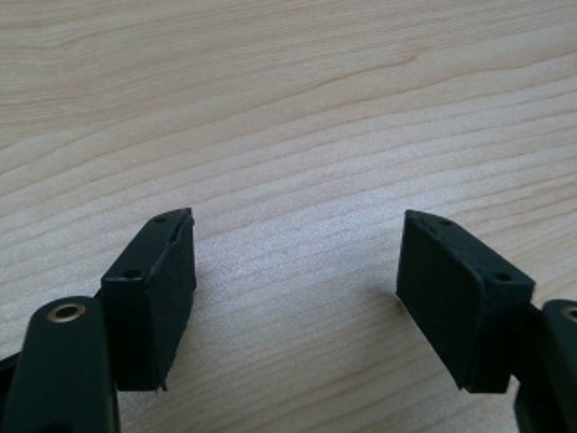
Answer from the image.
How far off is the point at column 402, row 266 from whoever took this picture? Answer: 9.5 centimetres
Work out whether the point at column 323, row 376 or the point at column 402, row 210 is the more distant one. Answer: the point at column 402, row 210
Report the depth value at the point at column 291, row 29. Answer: 16.9 centimetres
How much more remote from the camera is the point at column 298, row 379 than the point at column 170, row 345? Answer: 2.3 centimetres
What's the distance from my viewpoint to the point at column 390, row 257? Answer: 11.7 centimetres
